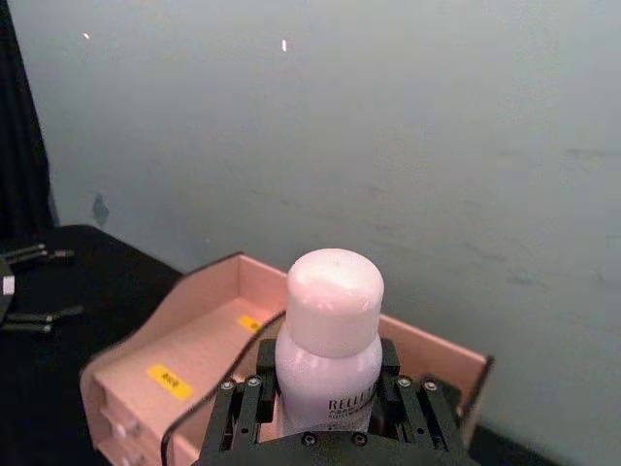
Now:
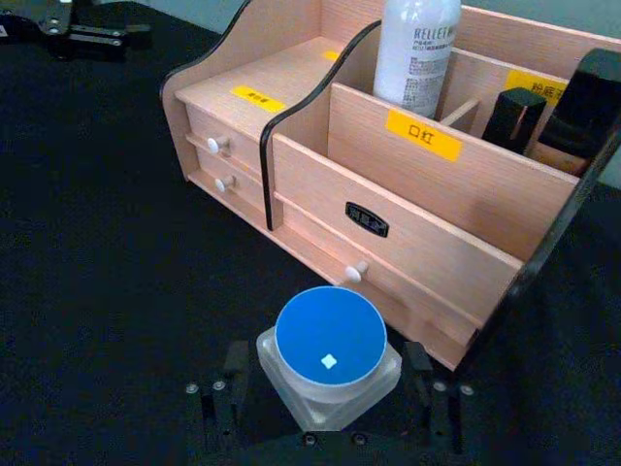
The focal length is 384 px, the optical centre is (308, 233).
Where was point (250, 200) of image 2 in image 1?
out of view
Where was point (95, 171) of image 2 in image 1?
out of view
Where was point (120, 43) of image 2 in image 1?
[50, 328]
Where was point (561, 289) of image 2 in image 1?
out of view
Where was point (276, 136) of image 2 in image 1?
[177, 439]
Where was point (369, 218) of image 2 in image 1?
out of view
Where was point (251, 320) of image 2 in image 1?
out of view
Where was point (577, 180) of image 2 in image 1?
out of view
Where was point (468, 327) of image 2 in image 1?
out of view
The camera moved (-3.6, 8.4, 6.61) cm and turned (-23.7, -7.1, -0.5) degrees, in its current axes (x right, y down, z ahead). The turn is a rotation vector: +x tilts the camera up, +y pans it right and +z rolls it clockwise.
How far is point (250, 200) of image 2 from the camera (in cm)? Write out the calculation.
Same point in image 1: out of view, so can't triangulate
Estimated depth ≈ 31.6 cm
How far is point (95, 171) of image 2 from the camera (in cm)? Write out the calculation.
Same point in image 1: out of view, so can't triangulate
Estimated depth ≈ 36.2 cm
